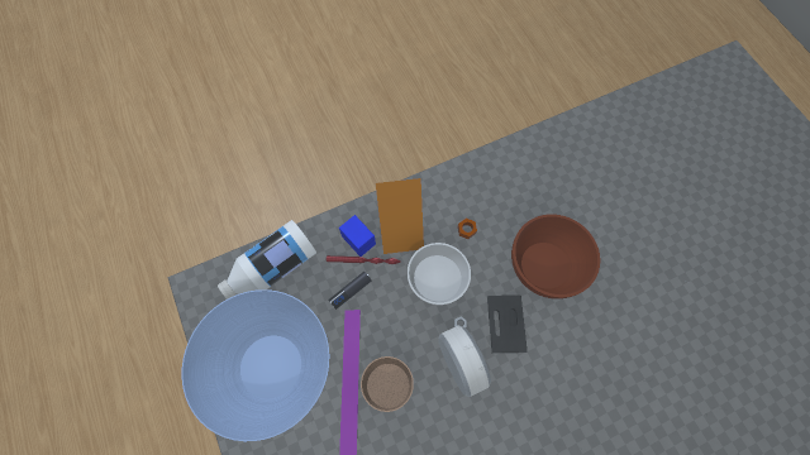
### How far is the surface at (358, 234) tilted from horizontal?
1°.

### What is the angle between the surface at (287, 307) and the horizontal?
60°.

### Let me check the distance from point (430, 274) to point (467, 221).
9.8 centimetres.

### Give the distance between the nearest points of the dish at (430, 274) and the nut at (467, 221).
3.3 centimetres.

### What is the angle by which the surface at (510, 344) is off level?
0°.

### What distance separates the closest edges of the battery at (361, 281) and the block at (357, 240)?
2.5 centimetres.

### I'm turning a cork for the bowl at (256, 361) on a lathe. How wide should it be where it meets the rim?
17.4 centimetres.

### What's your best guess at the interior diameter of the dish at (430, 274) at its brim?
8.4 centimetres.

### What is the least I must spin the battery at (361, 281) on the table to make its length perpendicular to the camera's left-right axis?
49°.

